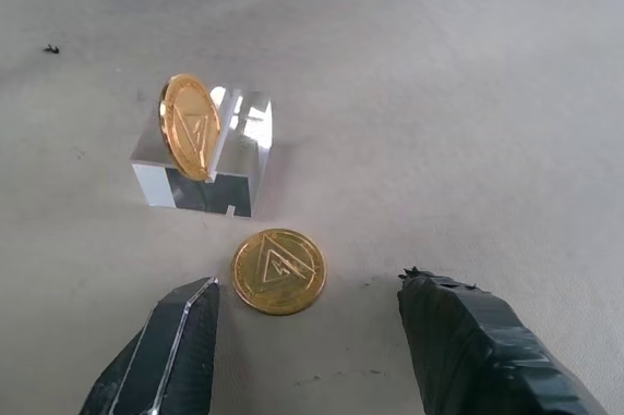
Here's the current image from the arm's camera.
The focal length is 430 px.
Query: How wide does the hand have to open to take the gold coin at (278, 267)?
Result: Roughly 23 mm.
